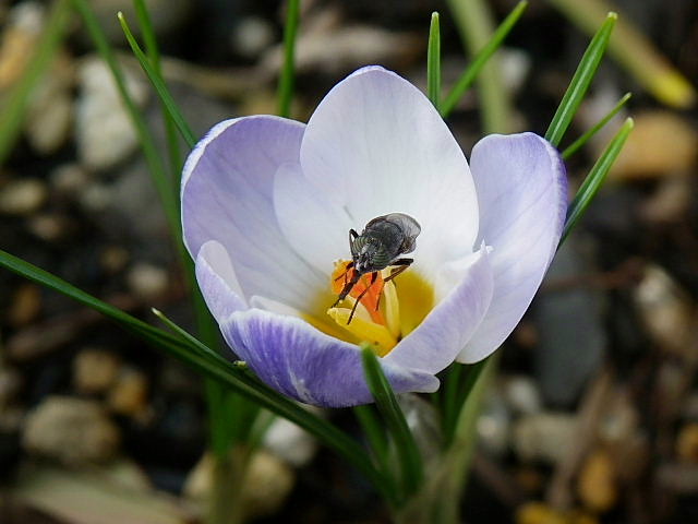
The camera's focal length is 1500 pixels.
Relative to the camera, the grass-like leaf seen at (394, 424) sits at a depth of 0.166 meters.
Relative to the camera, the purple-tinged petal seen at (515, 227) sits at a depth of 0.163 meters.
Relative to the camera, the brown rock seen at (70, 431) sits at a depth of 0.257 meters.
